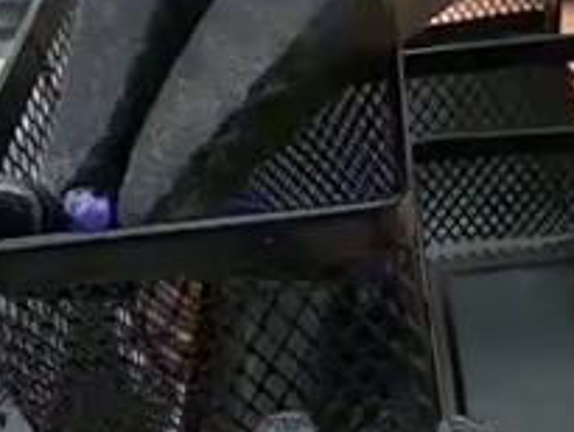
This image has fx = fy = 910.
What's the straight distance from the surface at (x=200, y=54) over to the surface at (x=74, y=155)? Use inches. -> 0.7 inches.
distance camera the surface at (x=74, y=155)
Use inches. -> 3.7 inches.
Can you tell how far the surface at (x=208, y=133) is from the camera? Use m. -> 0.089 meters.
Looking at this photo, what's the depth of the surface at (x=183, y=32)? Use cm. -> 8.9 centimeters.
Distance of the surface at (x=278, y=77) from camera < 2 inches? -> No.
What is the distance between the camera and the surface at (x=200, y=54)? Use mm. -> 87 millimeters.
